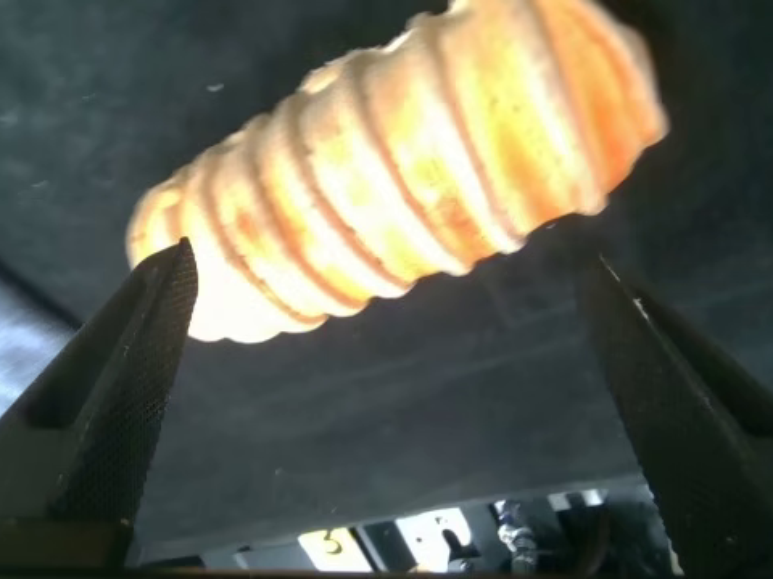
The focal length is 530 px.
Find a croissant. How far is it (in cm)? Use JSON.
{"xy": [466, 134], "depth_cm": 10.9}
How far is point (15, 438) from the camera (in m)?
0.072
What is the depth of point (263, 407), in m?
0.255
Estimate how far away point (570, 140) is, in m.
0.107
